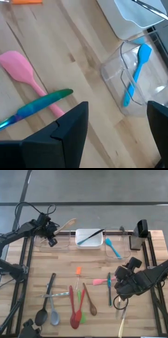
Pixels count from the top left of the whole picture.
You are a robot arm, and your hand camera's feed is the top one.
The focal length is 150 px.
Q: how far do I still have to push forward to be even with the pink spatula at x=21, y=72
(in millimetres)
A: 171 millimetres
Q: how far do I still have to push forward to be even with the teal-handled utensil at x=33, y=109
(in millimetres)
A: 138 millimetres
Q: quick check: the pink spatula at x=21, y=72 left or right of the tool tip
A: left
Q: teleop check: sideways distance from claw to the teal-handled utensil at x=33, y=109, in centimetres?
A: left 14.1 centimetres
